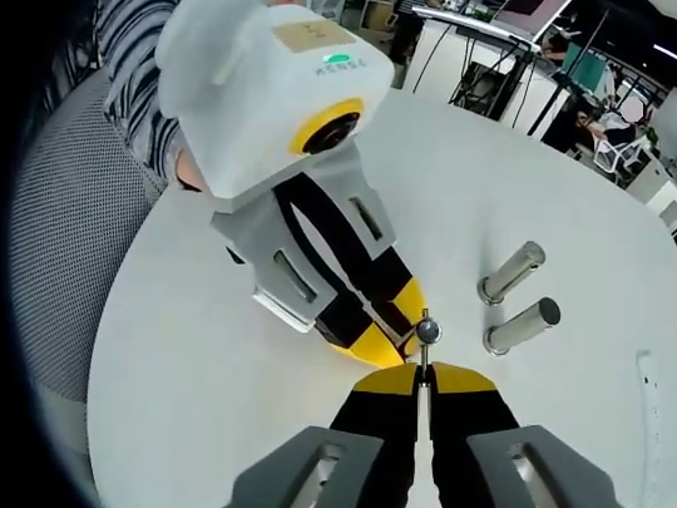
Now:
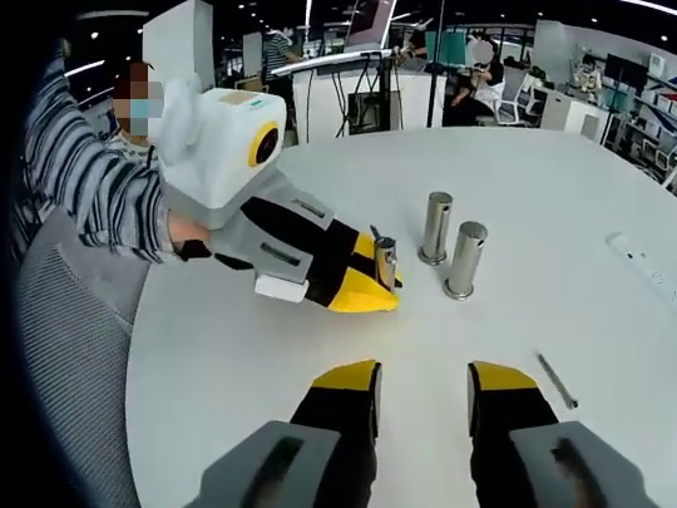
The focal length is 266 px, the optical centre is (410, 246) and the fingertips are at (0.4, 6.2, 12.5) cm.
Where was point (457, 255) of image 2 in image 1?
[519, 320]
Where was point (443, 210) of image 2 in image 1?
[530, 266]
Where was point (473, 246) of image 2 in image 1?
[539, 325]
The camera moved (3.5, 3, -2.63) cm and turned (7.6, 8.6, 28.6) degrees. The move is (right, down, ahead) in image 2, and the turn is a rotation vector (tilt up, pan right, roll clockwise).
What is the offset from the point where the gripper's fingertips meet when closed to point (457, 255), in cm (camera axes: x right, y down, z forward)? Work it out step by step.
In image 1: (519, 320)
Lens distortion: too large to triangulate
Depth by eye ~ 19.3 cm
Right of the camera = (x - centre x) * depth / focal length = (457 - 410) * 19.3 / 266 = 3.4 cm
Down from the camera = (y - centre y) * depth / focal length = (255 - 246) * 19.3 / 266 = 0.7 cm
From the fingertips = (right, down, depth) - fingertips = (3.4, 0.7, 19.3) - (0.4, 6.2, 12.5) = (3.0, -5.5, 6.8) cm
Between the fingers? no
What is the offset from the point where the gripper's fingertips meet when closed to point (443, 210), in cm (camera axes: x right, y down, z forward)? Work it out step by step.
In image 1: (530, 266)
Lens distortion: too large to triangulate
Depth by eye ~ 20.9 cm
Right of the camera = (x - centre x) * depth / focal length = (443 - 410) * 20.9 / 266 = 2.6 cm
Down from the camera = (y - centre y) * depth / focal length = (210 - 246) * 20.9 / 266 = -2.8 cm
From the fingertips = (right, down, depth) - fingertips = (2.6, -2.8, 20.9) - (0.4, 6.2, 12.5) = (2.2, -9.0, 8.4) cm
Between the fingers? no
